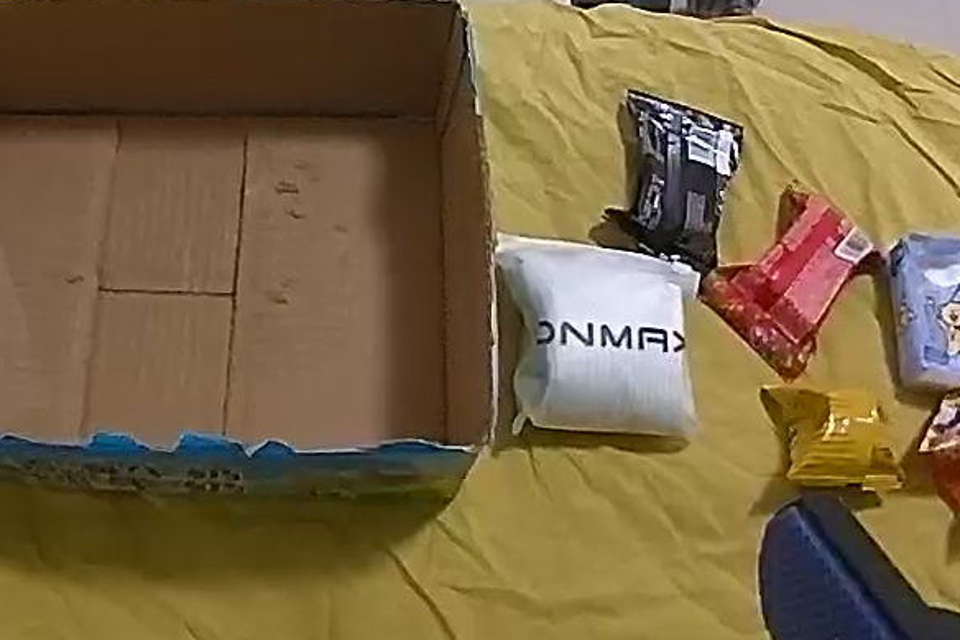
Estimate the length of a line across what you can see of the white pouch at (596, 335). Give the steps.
True span ≈ 10.4 cm
Edge pixels: (588, 433), (605, 249)
Span in pixels = sqrt((605 - 588)^2 + (433 - 249)^2) = 185 px
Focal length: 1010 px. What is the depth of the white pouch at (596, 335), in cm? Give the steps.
Depth = focal length * true span / span in pixels = 1010 * 10.4 / 185 = 56.8 cm
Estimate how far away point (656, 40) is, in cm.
68.7
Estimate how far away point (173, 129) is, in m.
0.630
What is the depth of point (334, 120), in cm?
63.3
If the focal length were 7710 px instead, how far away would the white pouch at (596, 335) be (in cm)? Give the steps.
Depth = focal length * true span / span in pixels = 7710 * 10.4 / 185 = 433.4 cm
